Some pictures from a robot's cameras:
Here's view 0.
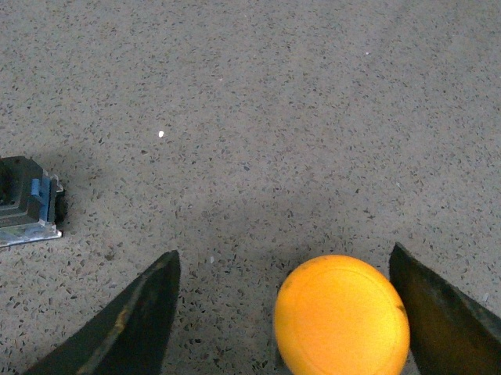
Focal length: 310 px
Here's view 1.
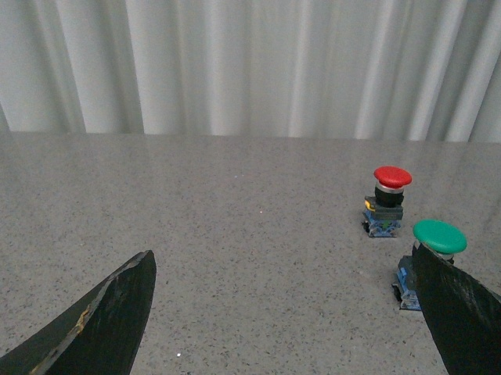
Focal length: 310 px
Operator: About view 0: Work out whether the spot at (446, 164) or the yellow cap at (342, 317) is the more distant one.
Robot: The spot at (446, 164) is more distant.
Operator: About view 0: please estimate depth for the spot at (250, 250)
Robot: 170 millimeters from the camera.
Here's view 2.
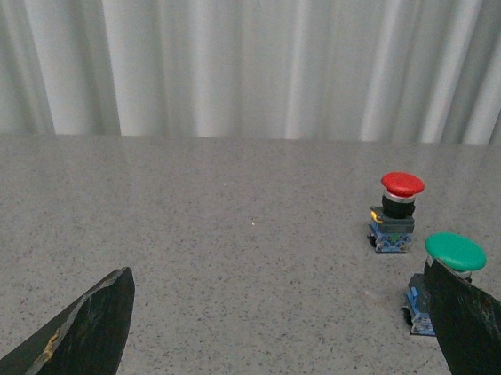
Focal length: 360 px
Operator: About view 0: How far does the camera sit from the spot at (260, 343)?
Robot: 150 millimeters from the camera.
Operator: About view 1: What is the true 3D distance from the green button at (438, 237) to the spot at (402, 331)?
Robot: Roughly 83 millimeters in a straight line.
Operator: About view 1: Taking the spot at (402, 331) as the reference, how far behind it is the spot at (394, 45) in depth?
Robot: 317 millimeters behind.
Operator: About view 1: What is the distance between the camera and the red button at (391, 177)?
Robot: Approximately 326 millimeters.
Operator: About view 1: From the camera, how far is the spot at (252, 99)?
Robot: It's roughly 647 millimeters from the lens.
